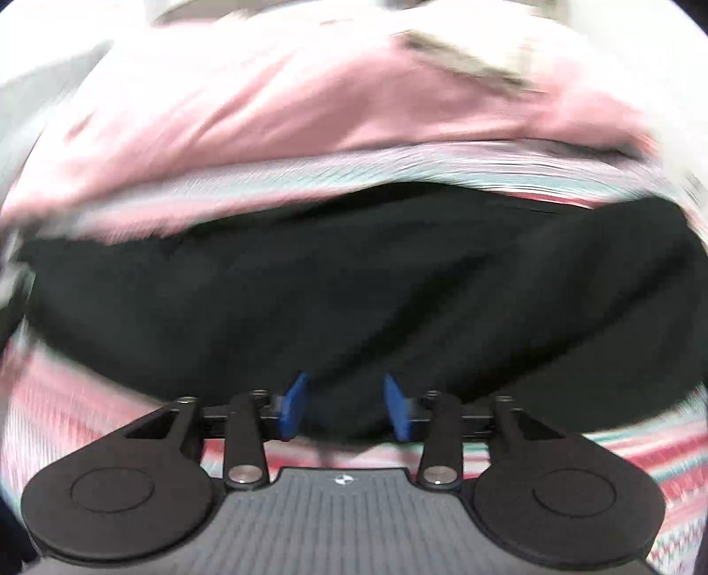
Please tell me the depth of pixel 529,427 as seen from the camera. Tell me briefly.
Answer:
About 2.9 inches from the camera.
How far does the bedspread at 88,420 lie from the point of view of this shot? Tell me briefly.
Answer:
6.7 inches or so.
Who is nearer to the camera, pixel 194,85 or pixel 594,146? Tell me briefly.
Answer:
I'd say pixel 594,146.
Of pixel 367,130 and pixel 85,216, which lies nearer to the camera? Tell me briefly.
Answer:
It's pixel 367,130.
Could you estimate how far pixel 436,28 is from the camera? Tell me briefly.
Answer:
It's about 12.1 inches away.
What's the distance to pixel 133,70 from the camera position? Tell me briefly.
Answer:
Pixel 133,70 sits about 16.4 inches away.
